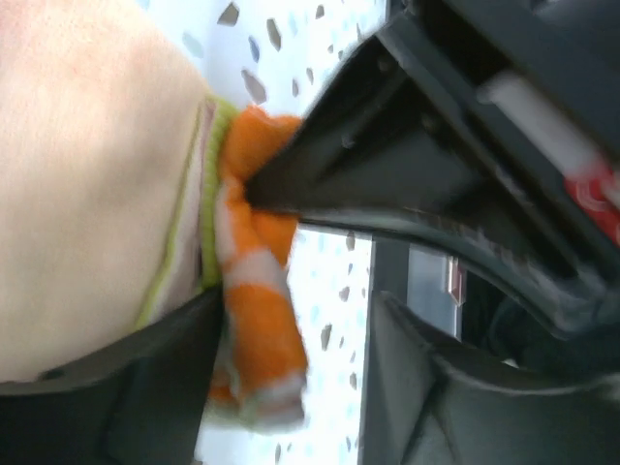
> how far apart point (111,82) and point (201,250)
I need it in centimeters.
Roughly 6.1 cm.
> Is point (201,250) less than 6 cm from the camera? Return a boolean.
False
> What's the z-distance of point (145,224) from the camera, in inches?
Roughly 4.8 in.
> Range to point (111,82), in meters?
Roughly 0.110 m.
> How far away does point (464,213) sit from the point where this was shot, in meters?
Roughly 0.095 m.
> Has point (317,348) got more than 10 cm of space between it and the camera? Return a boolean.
True
